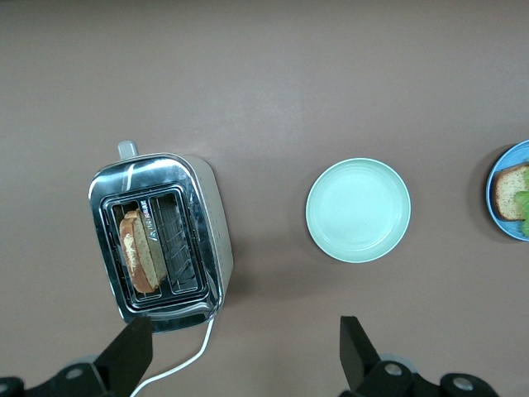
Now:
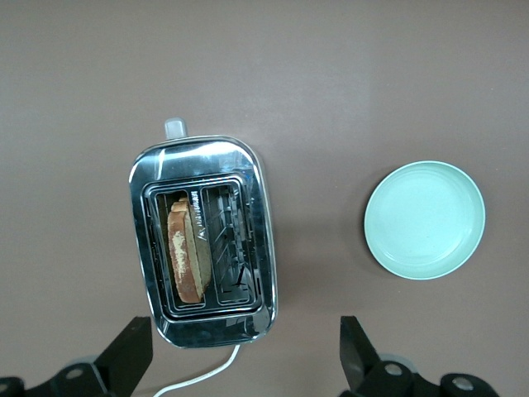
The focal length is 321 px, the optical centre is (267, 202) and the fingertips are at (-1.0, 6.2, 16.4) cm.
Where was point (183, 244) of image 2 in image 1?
[132, 243]
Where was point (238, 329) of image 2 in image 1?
[192, 313]
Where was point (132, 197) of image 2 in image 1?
[92, 209]
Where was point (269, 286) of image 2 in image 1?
[213, 275]
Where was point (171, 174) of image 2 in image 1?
[123, 188]
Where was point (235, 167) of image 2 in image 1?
[175, 178]
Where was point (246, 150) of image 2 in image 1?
[183, 164]
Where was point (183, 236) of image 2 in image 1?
[133, 237]
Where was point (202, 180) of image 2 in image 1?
[149, 191]
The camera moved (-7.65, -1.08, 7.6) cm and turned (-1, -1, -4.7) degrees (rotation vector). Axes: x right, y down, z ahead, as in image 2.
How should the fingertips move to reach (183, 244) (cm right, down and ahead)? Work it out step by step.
In image 1: (132, 243)
Lens distortion: small
Without the rotation = (132, 243) rotated by (1, 1, 4.7) degrees = (136, 226)
Parallax in x = 136 - 183 = -47 px
Pixels from centre = 136 - 267 = -131 px
Depth = (focal length * move right - pixels from centre * move ahead) / parallax = (321 * (-7.65) - (-131) * 7.6) / (-47) = (-2455.65 - (-995.6)) / (-47) = -1460.05 / (-47) = 31.1 cm
Right of the camera = (x - centre x) * depth / focal length = (183 - 267) * 31.1 / 321 = -8.1 cm
Down from the camera = (y - centre y) * depth / focal length = (244 - 202) * 31.1 / 321 = 4.1 cm
From the fingertips = (right, down, depth) - fingertips = (-8.1, 4.1, 31.1) - (-1.0, 6.2, 16.4) = (-7.1, -2.1, 14.7) cm
If I closed now, would that point be between the fingertips? no
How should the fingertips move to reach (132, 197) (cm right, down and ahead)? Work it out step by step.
In image 1: (92, 209)
Lens distortion: small
Without the rotation = (92, 209) rotated by (1, 1, 4.7) degrees = (99, 189)
Parallax in x = 99 - 132 = -33 px
Pixels from centre = 99 - 267 = -168 px
Depth = (focal length * move right - pixels from centre * move ahead) / parallax = (321 * (-7.65) - (-168) * 7.6) / (-33) = (-2455.65 - (-1276.8)) / (-33) = -1178.85 / (-33) = 35.7 cm
Right of the camera = (x - centre x) * depth / focal length = (132 - 267) * 35.7 / 321 = -15.0 cm
Down from the camera = (y - centre y) * depth / focal length = (197 - 202) * 35.7 / 321 = -0.6 cm
From the fingertips = (right, down, depth) - fingertips = (-15.0, -0.6, 35.7) - (-1.0, 6.2, 16.4) = (-14.0, -6.8, 19.3) cm
If I closed now, would that point be between the fingertips? no
